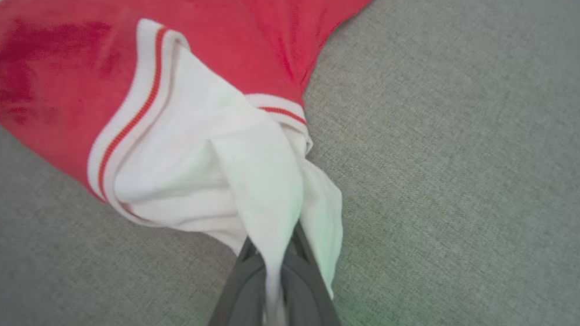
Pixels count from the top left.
<question>quick check: the spot at pixel <568, 90> or the spot at pixel <279, 54> closer to cam?</question>
<answer>spot at pixel <279, 54></answer>
<question>From this vantage point, how far off is the spot at pixel <19, 298> in centimetres?</question>
<answer>10.9</answer>
<question>How far is it from the spot at pixel <201, 277> over to the spot at pixel <568, 90> in centimetres?</question>
<answer>24.0</answer>
<question>Which has the lower depth value, the spot at pixel <538, 107> or the spot at pixel <201, 277>?</question>
<answer>spot at pixel <201, 277></answer>
<question>Depth of the spot at pixel <576, 271> from the viewer in centimetres?</question>
<answer>13.7</answer>
<question>Estimate depth: the spot at pixel <296, 55>. Measure in centimetres.</question>
<answer>15.0</answer>
